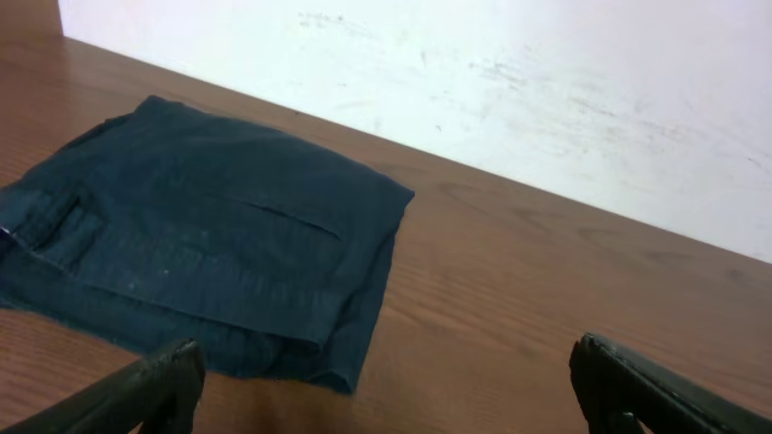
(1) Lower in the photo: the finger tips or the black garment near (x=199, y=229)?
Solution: the finger tips
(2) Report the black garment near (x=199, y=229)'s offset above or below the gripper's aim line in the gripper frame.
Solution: down 5.5 centimeters
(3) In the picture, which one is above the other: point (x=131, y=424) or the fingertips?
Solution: the fingertips
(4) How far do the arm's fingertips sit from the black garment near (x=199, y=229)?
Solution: 22.1 centimeters
